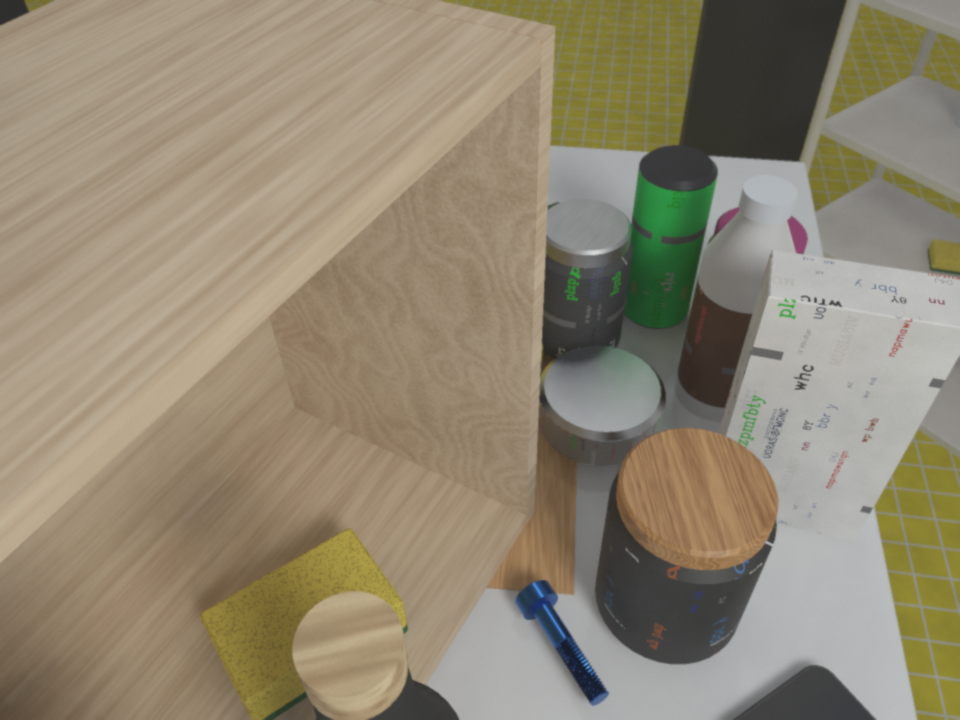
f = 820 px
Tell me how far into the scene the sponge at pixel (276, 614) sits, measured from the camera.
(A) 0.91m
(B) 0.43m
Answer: B
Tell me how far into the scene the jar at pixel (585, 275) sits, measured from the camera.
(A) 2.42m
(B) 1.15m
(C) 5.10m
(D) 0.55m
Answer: D
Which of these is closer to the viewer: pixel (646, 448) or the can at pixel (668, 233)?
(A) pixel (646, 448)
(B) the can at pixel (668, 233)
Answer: A
